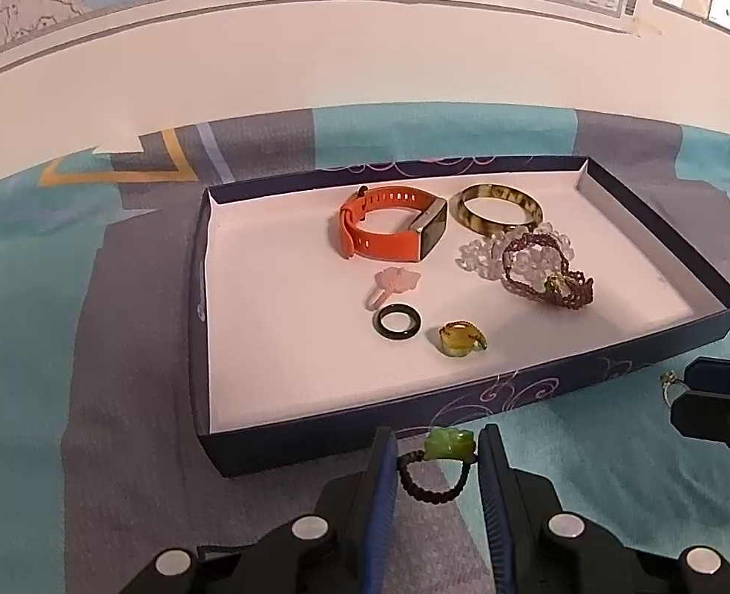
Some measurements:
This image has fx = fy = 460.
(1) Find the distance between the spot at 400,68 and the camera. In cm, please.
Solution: 34.9 cm
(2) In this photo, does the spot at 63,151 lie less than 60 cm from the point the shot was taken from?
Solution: Yes
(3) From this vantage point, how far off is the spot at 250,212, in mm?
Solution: 295 mm
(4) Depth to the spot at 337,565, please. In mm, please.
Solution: 72 mm
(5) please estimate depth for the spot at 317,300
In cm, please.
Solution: 24.3 cm
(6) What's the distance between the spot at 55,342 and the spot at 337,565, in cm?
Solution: 23.2 cm
